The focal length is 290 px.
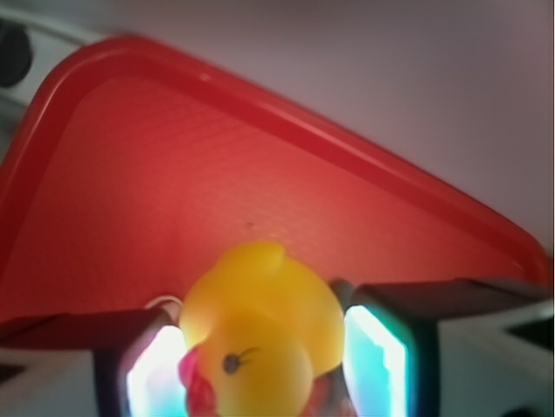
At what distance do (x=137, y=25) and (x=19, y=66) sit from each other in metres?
0.087

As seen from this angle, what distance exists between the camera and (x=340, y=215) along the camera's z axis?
0.680 ft

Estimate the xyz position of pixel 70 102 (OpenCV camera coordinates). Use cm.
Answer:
(-12.3, -7.1, 17.4)

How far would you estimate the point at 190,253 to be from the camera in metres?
0.189

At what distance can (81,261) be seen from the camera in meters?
0.177

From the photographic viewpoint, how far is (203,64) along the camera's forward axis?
179 millimetres

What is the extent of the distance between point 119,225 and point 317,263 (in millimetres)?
137

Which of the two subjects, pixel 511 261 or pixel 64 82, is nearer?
pixel 64 82

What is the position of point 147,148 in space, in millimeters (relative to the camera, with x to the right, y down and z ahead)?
(-75, -41, 183)

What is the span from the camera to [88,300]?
178 mm

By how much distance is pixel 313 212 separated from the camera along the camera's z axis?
204mm

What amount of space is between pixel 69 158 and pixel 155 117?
0.197 ft

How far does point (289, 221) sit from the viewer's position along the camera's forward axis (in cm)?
20.1

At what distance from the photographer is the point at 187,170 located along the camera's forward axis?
0.616 feet

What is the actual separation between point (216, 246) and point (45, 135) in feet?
0.421
